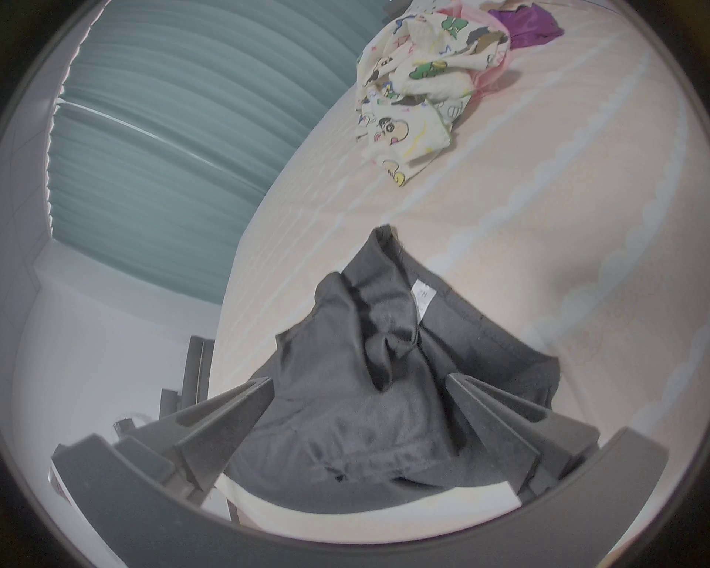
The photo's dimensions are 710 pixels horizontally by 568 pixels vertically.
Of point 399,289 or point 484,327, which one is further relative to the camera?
point 399,289

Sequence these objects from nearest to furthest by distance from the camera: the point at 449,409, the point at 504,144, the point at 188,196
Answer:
the point at 449,409, the point at 504,144, the point at 188,196

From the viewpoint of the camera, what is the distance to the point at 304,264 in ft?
0.96

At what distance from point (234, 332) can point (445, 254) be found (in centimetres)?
58.7

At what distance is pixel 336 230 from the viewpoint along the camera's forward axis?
0.838 feet

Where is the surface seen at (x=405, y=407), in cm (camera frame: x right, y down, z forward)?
(3.1, 7.7, 10.5)

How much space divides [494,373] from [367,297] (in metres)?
0.11

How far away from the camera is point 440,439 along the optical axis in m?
0.08

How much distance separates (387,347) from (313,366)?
0.08 m

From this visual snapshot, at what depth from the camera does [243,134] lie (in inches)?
40.04

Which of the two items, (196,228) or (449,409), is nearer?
(449,409)

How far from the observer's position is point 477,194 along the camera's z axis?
124 millimetres

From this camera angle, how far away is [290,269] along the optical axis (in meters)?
0.33

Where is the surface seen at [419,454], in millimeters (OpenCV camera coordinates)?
(37, 99, 85)

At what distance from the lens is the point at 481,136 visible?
0.13 m

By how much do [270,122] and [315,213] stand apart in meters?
1.31

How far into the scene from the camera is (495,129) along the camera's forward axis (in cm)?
12.1

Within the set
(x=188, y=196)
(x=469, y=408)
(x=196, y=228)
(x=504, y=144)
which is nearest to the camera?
(x=469, y=408)

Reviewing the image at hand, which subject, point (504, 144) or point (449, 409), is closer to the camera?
point (449, 409)

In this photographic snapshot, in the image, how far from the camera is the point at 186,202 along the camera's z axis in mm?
1223

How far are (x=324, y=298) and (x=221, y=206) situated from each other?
5.785ft

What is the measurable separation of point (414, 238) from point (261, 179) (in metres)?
1.61

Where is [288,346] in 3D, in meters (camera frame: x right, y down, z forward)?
(-0.079, 0.075, 0.217)
